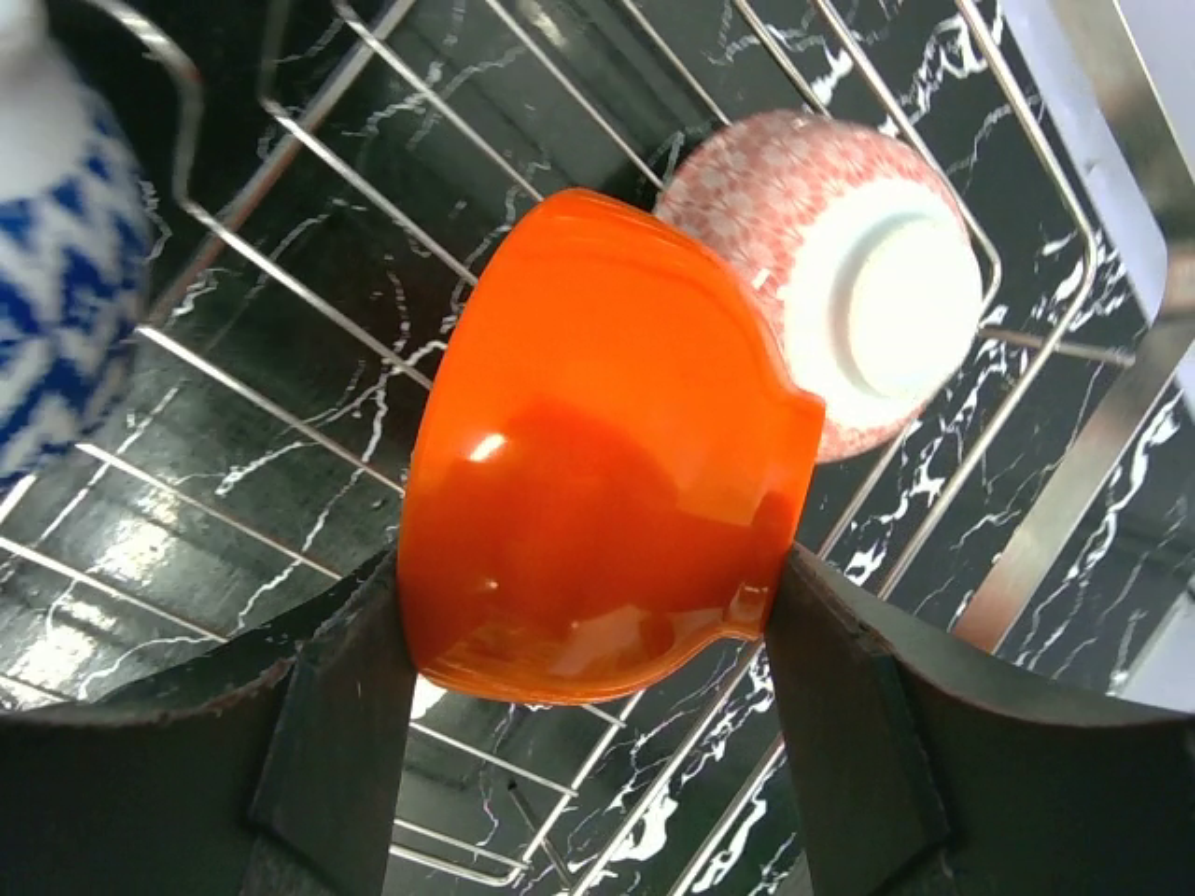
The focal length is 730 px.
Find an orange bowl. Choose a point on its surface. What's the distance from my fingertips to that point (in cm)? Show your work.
Where the fingertips would meet: pixel (596, 551), depth: about 14.9 cm
Orange bowl: pixel (611, 465), depth: about 11.3 cm
Forward = object depth - fingertip depth = 11.3 - 14.9 = -3.6 cm
Right of the fingertips: about 0.3 cm
Down from the fingertips: about -1.8 cm
Straight-line distance = sqrt(forward^2 + right^2 + down^2) = sqrt((-3.6)^2 + 0.3^2 + (-1.8)^2) = 4.0 cm
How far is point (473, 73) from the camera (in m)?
0.216
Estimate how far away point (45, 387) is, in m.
0.114
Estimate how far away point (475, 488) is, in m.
0.111
